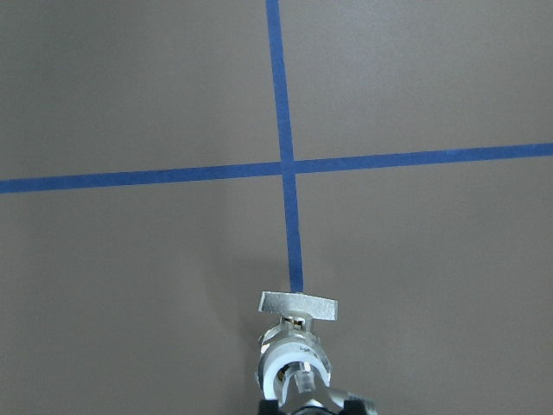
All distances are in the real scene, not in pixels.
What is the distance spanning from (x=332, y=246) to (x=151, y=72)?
0.631 ft

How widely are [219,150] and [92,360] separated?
7.06 inches

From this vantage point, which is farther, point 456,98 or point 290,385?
point 456,98

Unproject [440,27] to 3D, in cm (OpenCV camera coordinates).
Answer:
(13.0, -14.2, 31.5)

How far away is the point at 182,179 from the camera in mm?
301

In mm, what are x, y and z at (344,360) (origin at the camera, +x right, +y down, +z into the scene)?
(50, 114, 294)

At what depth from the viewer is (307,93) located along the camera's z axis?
309 mm

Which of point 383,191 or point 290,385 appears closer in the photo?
point 290,385

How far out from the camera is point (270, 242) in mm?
299

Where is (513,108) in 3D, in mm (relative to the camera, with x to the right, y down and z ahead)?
(186, -76, 312)

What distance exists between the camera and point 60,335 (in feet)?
0.952

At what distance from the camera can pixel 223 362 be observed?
29.2 centimetres

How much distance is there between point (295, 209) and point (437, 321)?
13.5 cm

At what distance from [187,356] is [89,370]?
0.233 feet

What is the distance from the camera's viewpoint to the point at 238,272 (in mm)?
297

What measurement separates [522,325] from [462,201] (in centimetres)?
10.3

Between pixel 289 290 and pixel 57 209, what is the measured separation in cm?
18.3

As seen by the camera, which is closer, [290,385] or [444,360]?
[290,385]

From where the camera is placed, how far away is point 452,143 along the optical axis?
309 millimetres

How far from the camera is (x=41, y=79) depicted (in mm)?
304

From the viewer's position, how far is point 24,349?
0.289 metres
